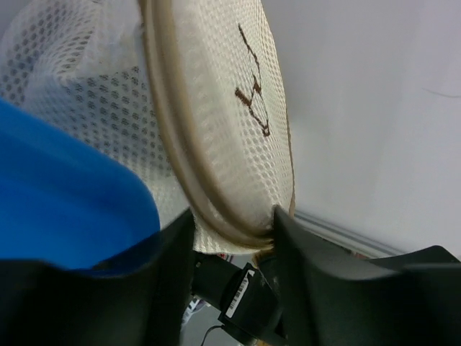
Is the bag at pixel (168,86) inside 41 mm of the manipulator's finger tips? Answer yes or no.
No.

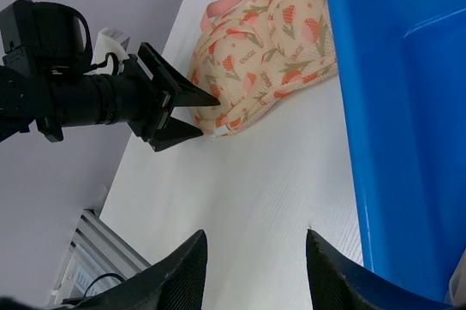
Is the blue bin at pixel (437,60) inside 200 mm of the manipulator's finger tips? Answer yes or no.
No.

